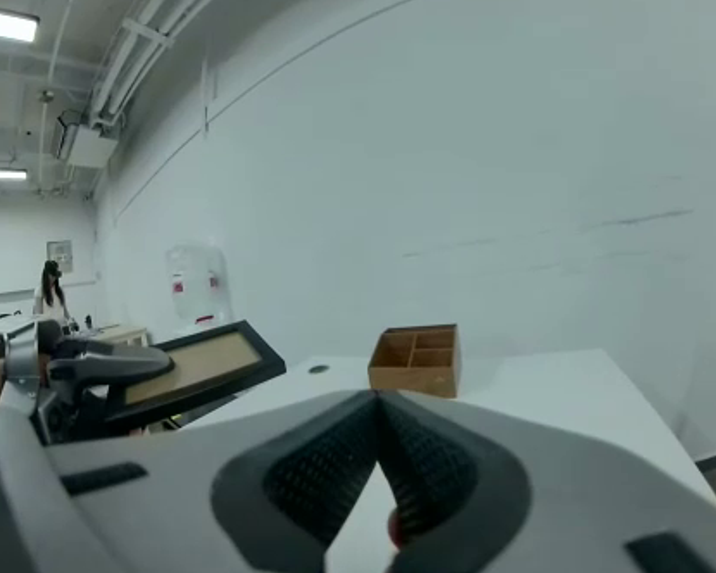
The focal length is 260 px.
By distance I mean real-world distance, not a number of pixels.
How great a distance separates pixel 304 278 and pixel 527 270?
87.0 cm

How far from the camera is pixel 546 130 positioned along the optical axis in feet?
1.986

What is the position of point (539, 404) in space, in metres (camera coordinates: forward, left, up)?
(0.400, -0.326, -0.225)

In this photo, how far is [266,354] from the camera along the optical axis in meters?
0.223

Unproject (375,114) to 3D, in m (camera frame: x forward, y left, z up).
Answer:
(0.865, -0.060, 0.652)

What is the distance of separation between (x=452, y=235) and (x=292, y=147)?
82.0cm

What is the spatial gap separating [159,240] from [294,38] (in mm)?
1849

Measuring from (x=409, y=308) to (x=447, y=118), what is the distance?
0.681 meters

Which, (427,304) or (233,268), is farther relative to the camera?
(233,268)

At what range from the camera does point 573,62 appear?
0.500 meters

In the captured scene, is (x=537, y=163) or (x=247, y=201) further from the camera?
(x=247, y=201)

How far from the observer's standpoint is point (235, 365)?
8.28 inches

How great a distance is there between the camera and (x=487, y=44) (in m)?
0.618

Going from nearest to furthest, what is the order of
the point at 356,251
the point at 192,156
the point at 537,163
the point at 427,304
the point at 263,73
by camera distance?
1. the point at 537,163
2. the point at 427,304
3. the point at 356,251
4. the point at 263,73
5. the point at 192,156

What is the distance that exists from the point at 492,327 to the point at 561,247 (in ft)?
1.092

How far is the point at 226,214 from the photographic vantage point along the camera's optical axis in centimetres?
136.6

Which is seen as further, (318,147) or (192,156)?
(192,156)

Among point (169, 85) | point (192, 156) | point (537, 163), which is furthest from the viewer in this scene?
point (169, 85)

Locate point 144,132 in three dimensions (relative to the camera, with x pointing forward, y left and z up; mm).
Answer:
(2036, 2290, 1554)

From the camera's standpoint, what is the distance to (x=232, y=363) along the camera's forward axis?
211 mm

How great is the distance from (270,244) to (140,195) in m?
2.078

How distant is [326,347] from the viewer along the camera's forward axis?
1.136 m

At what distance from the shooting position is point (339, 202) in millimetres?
998
